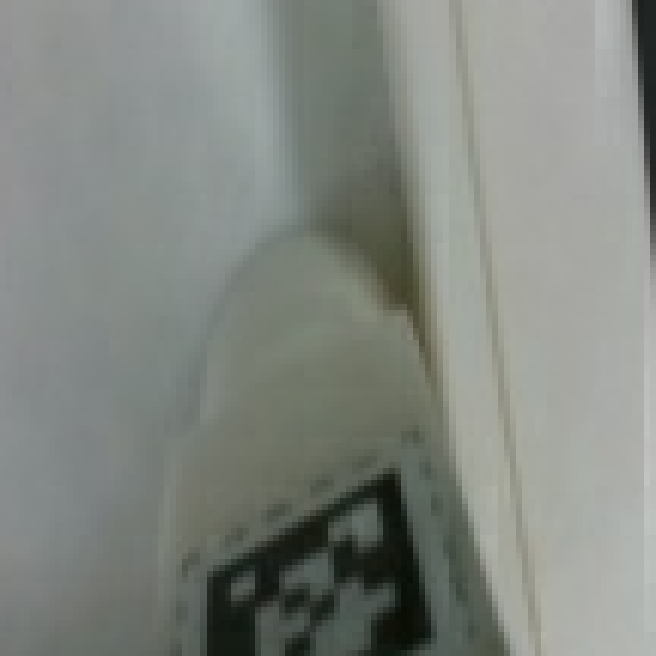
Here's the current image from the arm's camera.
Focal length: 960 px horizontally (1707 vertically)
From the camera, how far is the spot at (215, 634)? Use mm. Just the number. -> 90
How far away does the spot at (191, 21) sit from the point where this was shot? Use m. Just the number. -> 0.139
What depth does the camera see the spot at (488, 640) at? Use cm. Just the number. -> 7.7
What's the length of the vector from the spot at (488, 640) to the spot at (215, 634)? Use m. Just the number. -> 0.027
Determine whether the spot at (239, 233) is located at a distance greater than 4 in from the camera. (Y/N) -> Y.
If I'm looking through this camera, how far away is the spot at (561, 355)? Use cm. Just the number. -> 12.6
